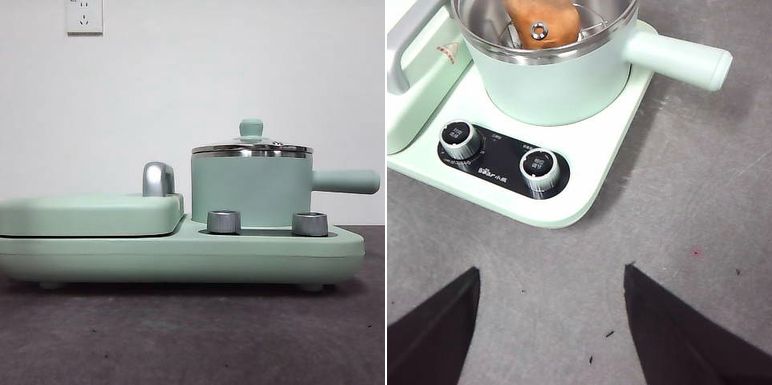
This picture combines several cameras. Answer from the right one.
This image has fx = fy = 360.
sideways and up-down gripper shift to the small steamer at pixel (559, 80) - 8 millimetres right / 50 millimetres up
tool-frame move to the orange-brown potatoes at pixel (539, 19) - 9 millimetres left / 96 millimetres up / 230 millimetres forward
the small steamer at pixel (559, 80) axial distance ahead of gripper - 202 millimetres
